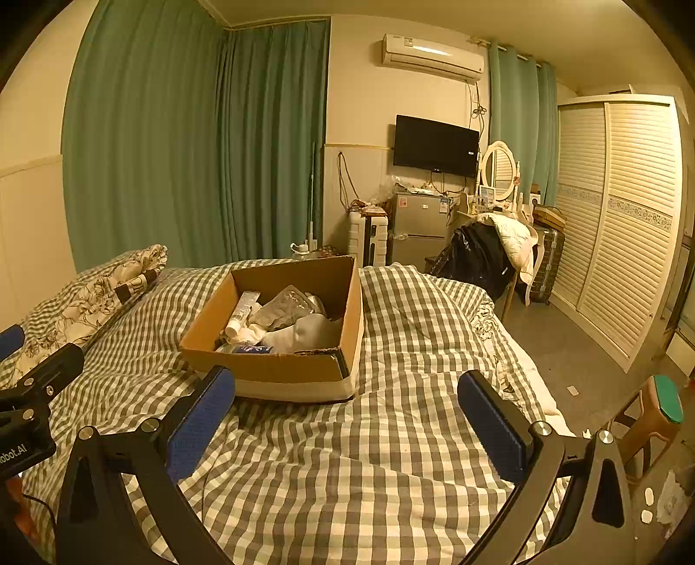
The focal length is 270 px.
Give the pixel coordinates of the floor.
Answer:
[577,347]

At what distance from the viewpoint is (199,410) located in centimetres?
7.7

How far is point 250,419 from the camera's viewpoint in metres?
0.311

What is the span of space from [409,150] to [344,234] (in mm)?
887

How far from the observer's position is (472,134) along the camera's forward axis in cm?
177.7

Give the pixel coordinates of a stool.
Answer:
(652, 412)

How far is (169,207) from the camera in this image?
4.312 ft

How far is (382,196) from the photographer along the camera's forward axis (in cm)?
206.5

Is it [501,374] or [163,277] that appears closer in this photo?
[501,374]

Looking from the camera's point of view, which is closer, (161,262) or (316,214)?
(161,262)

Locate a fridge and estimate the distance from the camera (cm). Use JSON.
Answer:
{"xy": [419, 226], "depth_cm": 181.3}

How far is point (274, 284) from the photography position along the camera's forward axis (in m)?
0.443

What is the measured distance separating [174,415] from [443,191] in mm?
2323

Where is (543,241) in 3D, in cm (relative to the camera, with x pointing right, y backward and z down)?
(163.9, -177.3, -42.1)

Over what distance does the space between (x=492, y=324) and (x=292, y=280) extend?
1.498ft

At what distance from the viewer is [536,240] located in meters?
1.131

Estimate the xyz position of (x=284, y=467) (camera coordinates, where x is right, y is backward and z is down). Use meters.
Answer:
(-0.061, -0.214, 0.169)

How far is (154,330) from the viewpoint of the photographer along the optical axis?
0.413 meters

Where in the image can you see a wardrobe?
(626, 217)

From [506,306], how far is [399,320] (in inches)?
58.24

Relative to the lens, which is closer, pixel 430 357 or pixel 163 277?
pixel 430 357
